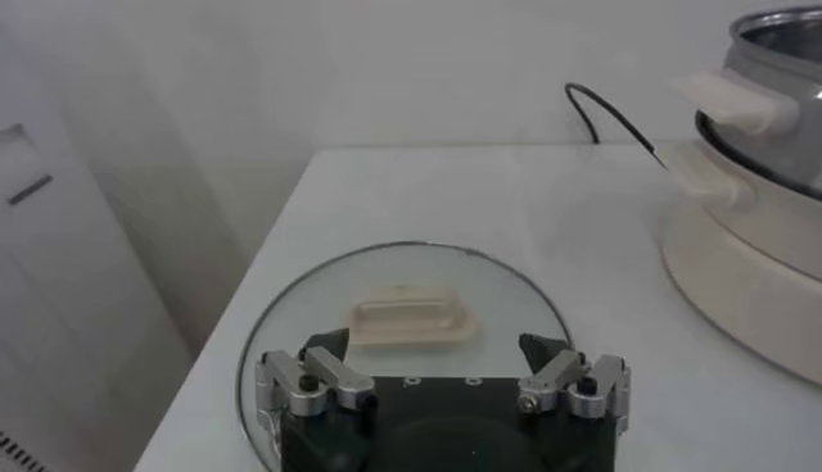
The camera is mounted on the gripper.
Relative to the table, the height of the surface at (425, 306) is 5 centimeters.
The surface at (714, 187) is 13 centimeters above the table.
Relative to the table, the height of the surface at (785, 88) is 20 centimeters.
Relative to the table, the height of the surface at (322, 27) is 18 centimeters.
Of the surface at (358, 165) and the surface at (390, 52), the surface at (390, 52) is higher.
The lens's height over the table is 30 centimeters.
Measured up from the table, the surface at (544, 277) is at 0 centimeters.
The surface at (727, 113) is 19 centimeters above the table.
